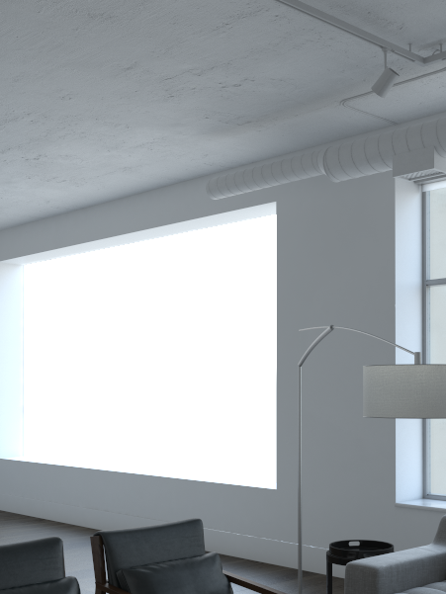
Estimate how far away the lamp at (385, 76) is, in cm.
454.2
